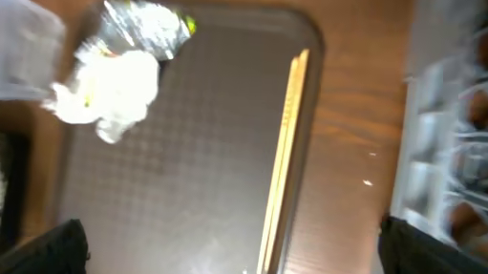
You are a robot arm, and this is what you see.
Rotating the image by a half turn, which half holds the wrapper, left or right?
right

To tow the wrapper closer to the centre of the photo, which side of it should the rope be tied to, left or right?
right

